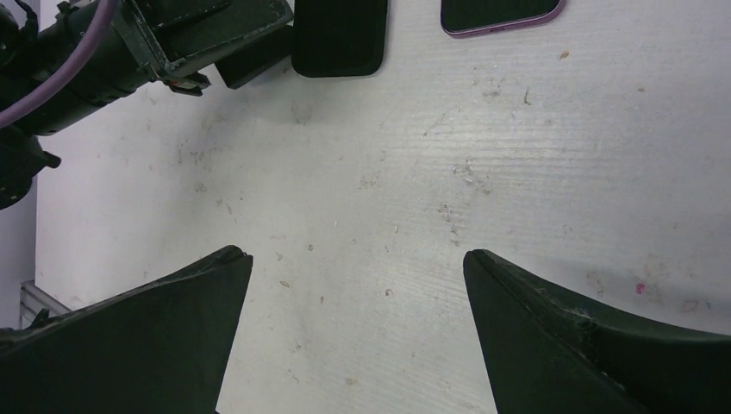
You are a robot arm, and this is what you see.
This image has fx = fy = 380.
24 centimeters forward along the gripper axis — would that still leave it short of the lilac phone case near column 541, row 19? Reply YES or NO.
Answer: NO
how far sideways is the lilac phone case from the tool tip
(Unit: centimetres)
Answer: 10.5 to the right
